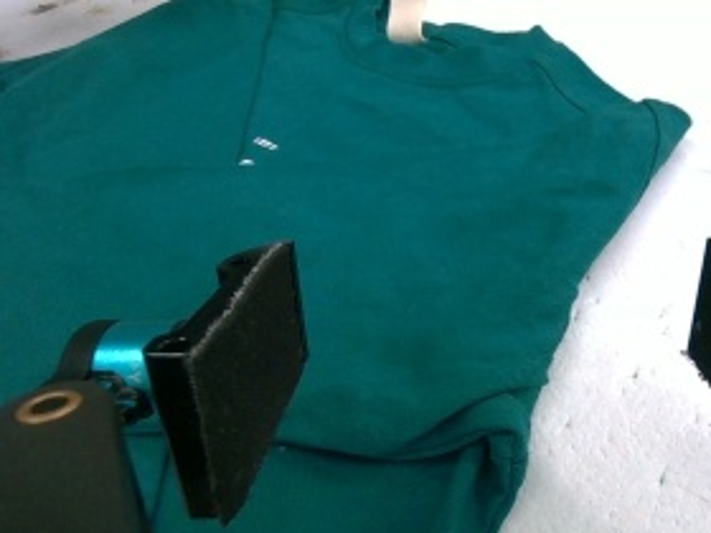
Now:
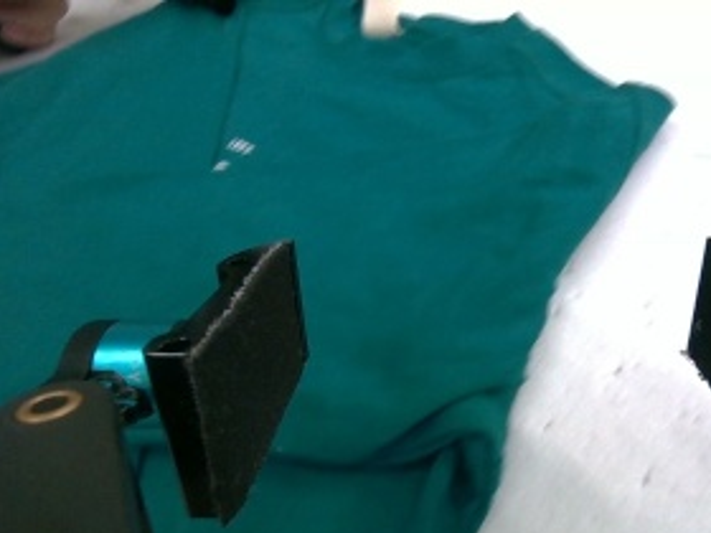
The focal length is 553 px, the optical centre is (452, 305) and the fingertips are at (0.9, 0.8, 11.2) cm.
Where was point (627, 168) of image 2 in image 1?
[646, 181]
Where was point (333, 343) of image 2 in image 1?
[360, 340]
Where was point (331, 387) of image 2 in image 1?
[360, 381]
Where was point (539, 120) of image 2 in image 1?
[561, 131]
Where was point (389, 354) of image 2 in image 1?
[417, 351]
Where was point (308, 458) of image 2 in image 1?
[337, 450]
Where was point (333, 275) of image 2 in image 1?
[359, 273]
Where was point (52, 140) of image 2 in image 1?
[78, 129]
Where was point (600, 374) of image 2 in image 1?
[618, 377]
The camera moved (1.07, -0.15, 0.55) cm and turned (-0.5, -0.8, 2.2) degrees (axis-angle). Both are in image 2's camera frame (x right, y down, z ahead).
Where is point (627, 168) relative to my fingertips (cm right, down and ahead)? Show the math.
Match in image 1: (646, 181)
Lens distortion: small
Without the rotation = (646, 181) rotated by (0.5, 0.8, -2.2) degrees = (650, 168)
Disparity in x = 650 - 627 = 23 px
Pixels from centre = 650 - 452 = 198 px
Depth = (focal length * move right - pixels from centre * move ahead) / disparity = (553 * 1.07 - 198 * 0.55) / 23 = (591.71 - 108.9) / 23 = 482.81 / 23 = 21.0 cm
Right of the camera = (x - centre x) * depth / focal length = (627 - 452) * 21.0 / 553 = 6.6 cm
Down from the camera = (y - centre y) * depth / focal length = (168 - 305) * 21.0 / 553 = -5.2 cm
Offset = (right, down, depth) - fingertips = (6.6, -5.2, 21.0) - (0.9, 0.8, 11.2) = (5.7, -6.0, 9.8) cm
Between the fingers? no
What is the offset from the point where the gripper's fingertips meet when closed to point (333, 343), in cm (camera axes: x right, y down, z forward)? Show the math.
Match in image 1: (360, 340)
Lens distortion: small
Without the rotation = (360, 340) rotated by (0.5, 0.8, -2.2) degrees = (369, 338)
Disparity in x = 369 - 333 = 36 px
Pixels from centre = 369 - 452 = -83 px
Depth = (focal length * move right - pixels from centre * move ahead) / disparity = (553 * 1.07 - (-83) * 0.55) / 36 = (591.71 - (-45.65)) / 36 = 637.36 / 36 = 17.7 cm
Right of the camera = (x - centre x) * depth / focal length = (333 - 452) * 17.7 / 553 = -3.8 cm
Down from the camera = (y - centre y) * depth / focal length = (343 - 305) * 17.7 / 553 = 1.2 cm
Offset = (right, down, depth) - fingertips = (-3.8, 1.2, 17.7) - (0.9, 0.8, 11.2) = (-4.7, 0.4, 6.5) cm
Between the fingers? no
